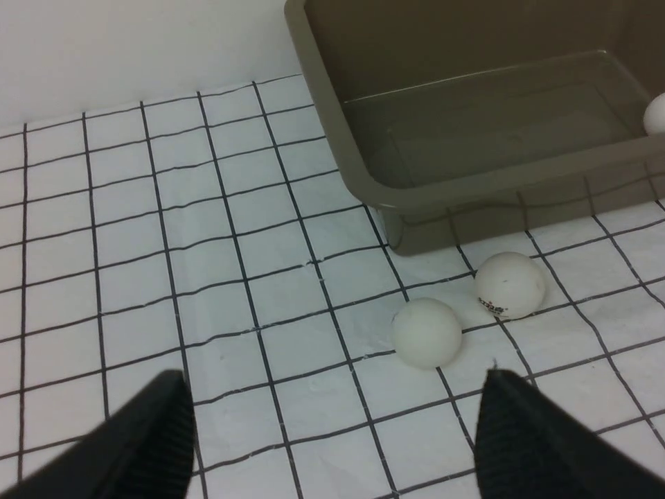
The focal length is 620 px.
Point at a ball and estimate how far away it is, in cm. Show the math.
Position in the image: (510, 285)
Edge pixels: (476, 285), (545, 285)
Size in pixels = 545 − 476 = 69 px
Physical size ≈ 3.9 cm
Depth = focal length × physical size / size in pixels = 620 × 3.9 / 69 = 35.0 cm
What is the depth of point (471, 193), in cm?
33.2
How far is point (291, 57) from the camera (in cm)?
53.9
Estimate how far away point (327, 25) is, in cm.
47.0
